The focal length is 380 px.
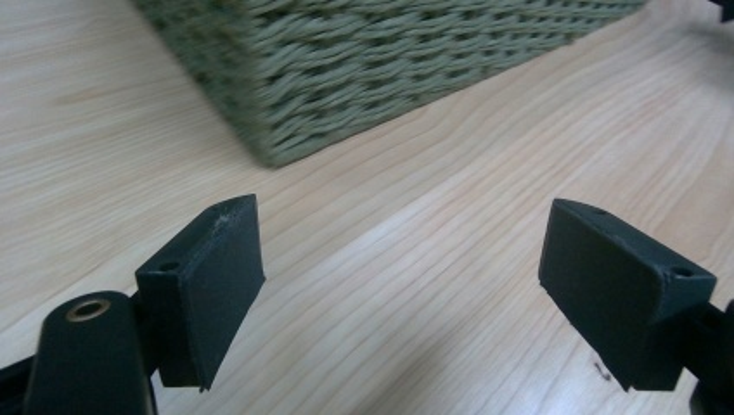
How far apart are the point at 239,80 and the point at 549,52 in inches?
8.70

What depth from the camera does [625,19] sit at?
31.5 centimetres

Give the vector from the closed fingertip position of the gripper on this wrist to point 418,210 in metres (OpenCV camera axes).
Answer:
(0.012, -0.007, 0.048)

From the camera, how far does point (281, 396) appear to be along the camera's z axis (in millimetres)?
112

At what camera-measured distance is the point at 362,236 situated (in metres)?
0.149

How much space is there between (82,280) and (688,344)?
16.2cm

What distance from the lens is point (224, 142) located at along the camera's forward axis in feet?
0.553

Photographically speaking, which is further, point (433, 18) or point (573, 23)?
point (573, 23)

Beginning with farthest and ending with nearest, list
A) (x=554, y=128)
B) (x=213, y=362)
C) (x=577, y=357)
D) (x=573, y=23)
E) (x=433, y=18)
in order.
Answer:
(x=573, y=23) → (x=554, y=128) → (x=433, y=18) → (x=577, y=357) → (x=213, y=362)

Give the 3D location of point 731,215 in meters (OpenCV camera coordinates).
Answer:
(0.182, 0.004, 0.186)

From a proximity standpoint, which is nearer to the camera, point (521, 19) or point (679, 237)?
point (679, 237)

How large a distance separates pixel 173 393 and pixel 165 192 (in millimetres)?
81

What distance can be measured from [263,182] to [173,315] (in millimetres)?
101

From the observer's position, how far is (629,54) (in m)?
0.277

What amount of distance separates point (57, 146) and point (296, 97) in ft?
0.339

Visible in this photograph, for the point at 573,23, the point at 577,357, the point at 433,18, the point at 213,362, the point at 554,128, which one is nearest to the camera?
the point at 213,362

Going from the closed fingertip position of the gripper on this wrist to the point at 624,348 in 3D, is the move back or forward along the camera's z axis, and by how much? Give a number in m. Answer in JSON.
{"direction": "back", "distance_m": 0.040}

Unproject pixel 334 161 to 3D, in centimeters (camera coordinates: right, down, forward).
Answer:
(-1.5, -2.1, 17.1)

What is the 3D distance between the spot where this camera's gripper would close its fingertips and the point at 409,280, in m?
0.034

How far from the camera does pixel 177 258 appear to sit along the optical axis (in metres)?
0.065

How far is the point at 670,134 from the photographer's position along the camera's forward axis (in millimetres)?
222

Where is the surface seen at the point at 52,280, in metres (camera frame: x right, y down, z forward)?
(-0.103, 0.024, 0.122)

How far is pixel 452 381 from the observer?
121 mm

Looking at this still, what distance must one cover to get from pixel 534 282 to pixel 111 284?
152 mm

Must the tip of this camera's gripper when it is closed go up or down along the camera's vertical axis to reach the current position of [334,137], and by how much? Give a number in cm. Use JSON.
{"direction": "up", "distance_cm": 4.0}

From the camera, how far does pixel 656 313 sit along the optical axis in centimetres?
6.6
